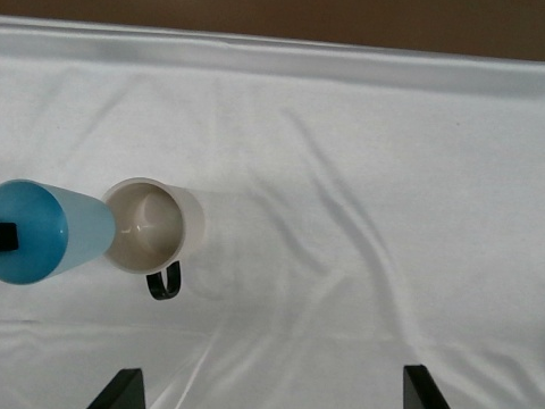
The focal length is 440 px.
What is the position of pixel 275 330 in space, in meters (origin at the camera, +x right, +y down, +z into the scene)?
(0.004, 0.144, 0.501)

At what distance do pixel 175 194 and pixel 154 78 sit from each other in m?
0.17

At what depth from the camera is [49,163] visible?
536 millimetres

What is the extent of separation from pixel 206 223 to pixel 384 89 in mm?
253

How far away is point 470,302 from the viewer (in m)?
0.47

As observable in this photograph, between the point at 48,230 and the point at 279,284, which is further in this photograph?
the point at 279,284

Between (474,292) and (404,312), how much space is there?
0.08 meters

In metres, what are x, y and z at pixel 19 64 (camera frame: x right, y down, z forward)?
(-0.298, -0.166, 0.543)

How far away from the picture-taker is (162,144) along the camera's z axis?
1.703ft

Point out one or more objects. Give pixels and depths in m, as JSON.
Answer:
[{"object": "mug", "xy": [154, 226], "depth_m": 0.517}, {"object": "cup", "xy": [41, 231], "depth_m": 0.321}]

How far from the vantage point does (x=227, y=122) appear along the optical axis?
510 mm

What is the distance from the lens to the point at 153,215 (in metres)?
0.52

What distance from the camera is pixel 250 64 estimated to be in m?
0.51

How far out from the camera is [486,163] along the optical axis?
1.553 ft

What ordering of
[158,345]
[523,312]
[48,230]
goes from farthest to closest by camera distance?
1. [158,345]
2. [523,312]
3. [48,230]

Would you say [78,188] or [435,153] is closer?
[435,153]

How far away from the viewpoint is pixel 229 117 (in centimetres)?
51.0

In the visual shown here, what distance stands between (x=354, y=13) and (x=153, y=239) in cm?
34.5
